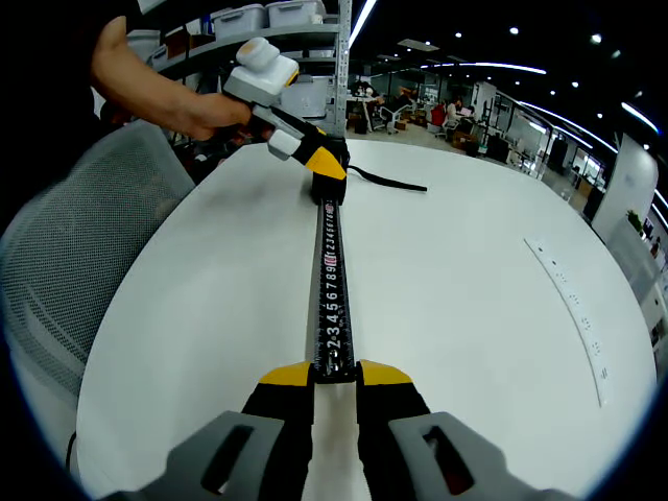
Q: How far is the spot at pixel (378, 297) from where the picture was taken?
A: I'd estimate 18.5 centimetres.
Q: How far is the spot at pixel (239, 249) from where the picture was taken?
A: I'd estimate 22.2 centimetres.
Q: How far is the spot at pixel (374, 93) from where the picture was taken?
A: I'd estimate 343.6 centimetres.
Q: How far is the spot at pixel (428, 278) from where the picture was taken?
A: I'd estimate 20.3 centimetres.
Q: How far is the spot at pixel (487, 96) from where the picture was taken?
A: I'd estimate 341.1 centimetres.
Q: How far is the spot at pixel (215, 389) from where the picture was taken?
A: I'd estimate 11.8 centimetres.
